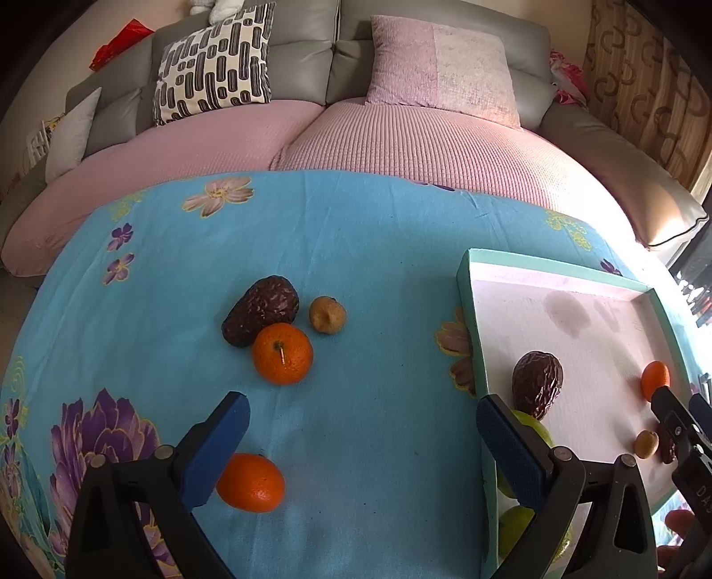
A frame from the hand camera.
So the gripper opens to 0.065m. Is the orange at (283,354) too wide for it? (yes/no)

no

Along the camera's depth axis, is the blue cloth at (139,340) closer or farther than the green fruit at (515,521)?

farther

With the green fruit at (515,521) as the fixed target, is the orange at (283,354) moved down or up in the image?

down

Starting from the green fruit at (515,521), which way in the image do you go to reach the blue cloth at (139,340): up or down?

up

When the green fruit at (515,521) is moved to the orange at (283,354), does it go right or left in the photo?

left

Which lateral direction should the blue cloth at (139,340) be displaced in so that it is horizontally centred in the frame, the camera remaining stationary?

right

